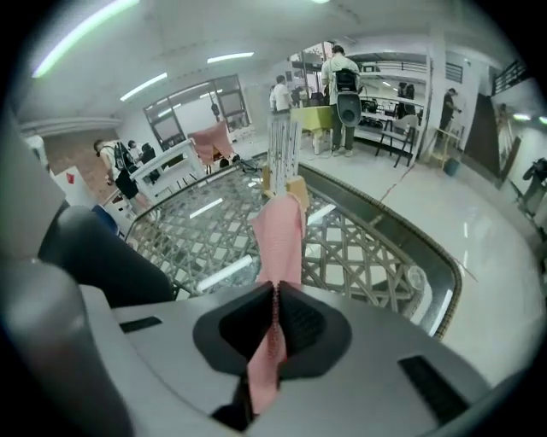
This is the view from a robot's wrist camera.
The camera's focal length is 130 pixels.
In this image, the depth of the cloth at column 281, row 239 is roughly 11cm.
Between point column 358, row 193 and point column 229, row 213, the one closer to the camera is point column 358, row 193.
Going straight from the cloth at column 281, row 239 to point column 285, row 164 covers 13cm.
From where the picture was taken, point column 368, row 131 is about 214cm away.
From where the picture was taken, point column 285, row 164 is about 19cm away.
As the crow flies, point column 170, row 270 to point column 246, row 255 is 16cm.
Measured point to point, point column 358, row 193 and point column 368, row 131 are 326cm apart.
